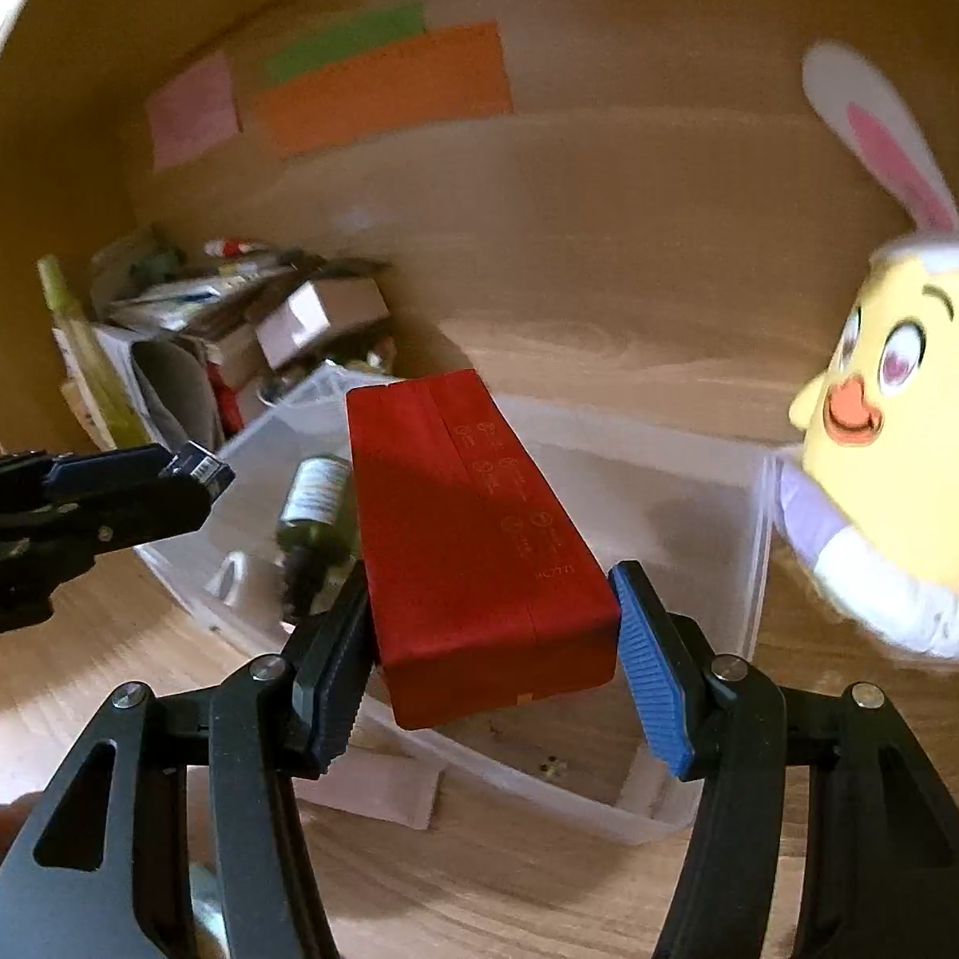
Which side edge of the frame is the green bottle @ [318, 517] closest to: right or left? Left.
If you swept your gaze across the photo from one side edge to the other, which edge, right or left, should you start from to reach the green bottle @ [318, 517] as late as possible? Right.
